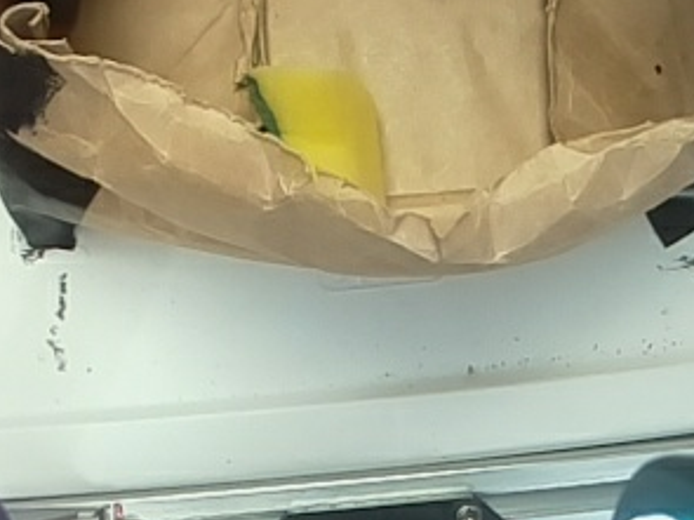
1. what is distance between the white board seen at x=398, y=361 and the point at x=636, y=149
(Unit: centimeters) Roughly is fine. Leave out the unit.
13
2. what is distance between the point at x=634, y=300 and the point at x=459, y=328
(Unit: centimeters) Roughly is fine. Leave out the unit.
6
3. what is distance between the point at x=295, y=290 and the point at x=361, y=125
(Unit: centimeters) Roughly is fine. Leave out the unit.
7
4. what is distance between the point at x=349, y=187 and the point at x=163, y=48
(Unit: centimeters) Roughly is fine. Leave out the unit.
16
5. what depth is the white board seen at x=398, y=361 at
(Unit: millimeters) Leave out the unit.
282
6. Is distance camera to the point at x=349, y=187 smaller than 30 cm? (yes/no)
yes
